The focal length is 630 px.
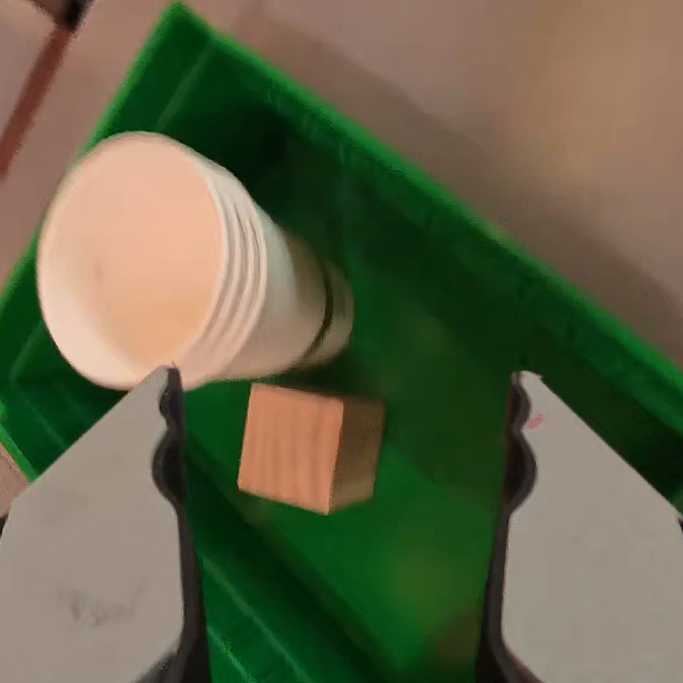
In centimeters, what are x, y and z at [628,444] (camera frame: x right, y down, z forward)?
(12.8, 4.8, 27.6)

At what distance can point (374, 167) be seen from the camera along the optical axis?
256 millimetres

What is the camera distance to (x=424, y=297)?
32.6cm

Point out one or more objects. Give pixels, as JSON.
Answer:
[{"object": "green bin", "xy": [441, 237]}]

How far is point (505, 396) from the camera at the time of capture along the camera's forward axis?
0.991 ft

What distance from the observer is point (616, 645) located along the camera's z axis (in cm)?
6.8

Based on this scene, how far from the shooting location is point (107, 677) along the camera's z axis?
0.064 metres

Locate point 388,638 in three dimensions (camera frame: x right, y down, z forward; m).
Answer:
(0.025, 0.157, 0.310)

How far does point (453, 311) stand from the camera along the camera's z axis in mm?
319

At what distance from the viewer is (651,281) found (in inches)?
11.22

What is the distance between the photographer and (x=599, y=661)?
66 millimetres
